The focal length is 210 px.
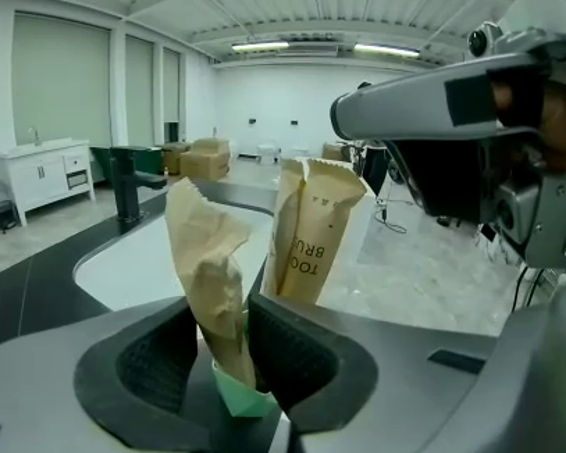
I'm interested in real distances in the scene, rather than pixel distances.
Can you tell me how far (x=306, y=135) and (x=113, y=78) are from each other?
14.557 ft

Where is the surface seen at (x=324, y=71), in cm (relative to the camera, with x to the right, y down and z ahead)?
(121.3, -368.5, 443.2)

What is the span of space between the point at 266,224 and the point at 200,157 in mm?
3056

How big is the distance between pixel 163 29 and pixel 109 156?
283.8cm

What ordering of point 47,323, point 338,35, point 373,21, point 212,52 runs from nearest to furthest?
point 47,323 < point 373,21 < point 338,35 < point 212,52

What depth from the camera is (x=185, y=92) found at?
3782 mm

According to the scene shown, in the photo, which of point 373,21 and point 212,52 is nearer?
point 373,21

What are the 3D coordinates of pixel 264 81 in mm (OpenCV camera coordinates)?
(-294, -3705, 4662)

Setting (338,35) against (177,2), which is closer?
(177,2)

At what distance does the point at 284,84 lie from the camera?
4.653 metres

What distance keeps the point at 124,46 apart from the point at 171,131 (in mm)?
2075

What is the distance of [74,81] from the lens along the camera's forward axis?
5.195 ft

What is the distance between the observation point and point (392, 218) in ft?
9.674

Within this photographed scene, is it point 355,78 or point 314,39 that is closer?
point 314,39

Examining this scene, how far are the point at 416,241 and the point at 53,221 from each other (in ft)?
13.849

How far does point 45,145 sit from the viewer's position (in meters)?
1.359

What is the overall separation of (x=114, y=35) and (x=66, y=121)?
172.0cm

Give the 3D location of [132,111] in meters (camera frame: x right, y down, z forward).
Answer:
(-2.667, -2.096, 2.822)

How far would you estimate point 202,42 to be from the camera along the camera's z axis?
3.233 m

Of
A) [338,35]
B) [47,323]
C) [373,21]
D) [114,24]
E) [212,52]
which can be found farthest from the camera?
[212,52]

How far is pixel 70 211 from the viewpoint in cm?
171.2

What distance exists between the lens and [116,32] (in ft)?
5.911

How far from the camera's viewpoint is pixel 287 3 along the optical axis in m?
2.375
